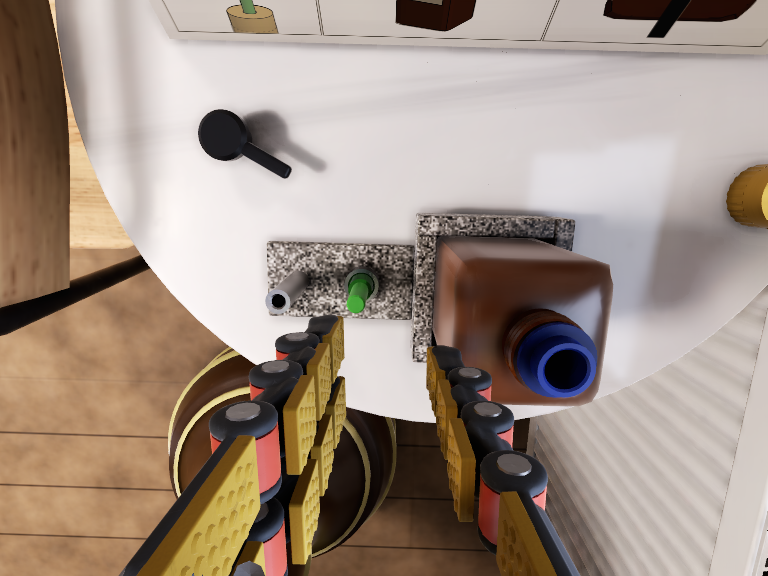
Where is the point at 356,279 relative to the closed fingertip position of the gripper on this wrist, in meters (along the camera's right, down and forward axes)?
(-0.020, -0.043, 0.157)

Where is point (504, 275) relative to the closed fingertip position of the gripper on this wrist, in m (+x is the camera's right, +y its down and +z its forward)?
(0.059, -0.043, 0.054)

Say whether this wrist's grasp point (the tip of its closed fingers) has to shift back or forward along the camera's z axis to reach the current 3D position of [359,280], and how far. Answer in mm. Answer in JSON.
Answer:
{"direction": "forward", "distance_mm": 157}

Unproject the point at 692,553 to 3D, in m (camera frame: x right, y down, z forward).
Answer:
(0.333, 0.287, 0.483)

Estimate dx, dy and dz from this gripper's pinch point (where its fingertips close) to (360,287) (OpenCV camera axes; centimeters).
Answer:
(-1.6, -3.7, 14.1)

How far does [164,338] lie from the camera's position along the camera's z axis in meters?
1.134

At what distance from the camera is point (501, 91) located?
0.326 meters

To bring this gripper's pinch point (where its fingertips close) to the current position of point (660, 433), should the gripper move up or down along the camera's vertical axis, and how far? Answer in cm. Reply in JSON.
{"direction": "down", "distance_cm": 13.9}

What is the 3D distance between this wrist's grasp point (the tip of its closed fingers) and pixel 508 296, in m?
0.087

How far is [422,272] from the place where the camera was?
0.321m

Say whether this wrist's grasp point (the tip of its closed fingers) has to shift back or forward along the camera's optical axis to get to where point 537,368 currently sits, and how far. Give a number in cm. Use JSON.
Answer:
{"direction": "forward", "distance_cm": 2.3}

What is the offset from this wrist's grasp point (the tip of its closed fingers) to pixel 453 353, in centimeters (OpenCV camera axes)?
(2.6, -1.2, 0.7)

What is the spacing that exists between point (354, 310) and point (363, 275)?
56mm

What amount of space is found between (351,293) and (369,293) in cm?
3.3

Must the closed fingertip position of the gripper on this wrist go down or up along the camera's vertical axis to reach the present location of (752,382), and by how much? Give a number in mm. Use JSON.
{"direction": "down", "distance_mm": 49}

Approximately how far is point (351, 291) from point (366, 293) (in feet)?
0.035

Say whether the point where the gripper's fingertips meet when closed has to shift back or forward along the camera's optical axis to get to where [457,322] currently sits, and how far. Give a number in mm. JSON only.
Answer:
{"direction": "forward", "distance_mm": 66}

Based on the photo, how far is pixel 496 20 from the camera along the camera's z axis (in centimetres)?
29.4

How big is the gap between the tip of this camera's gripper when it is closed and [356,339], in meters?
0.206

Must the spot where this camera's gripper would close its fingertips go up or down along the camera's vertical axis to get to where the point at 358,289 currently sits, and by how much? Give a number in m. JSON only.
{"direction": "up", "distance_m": 0.036}
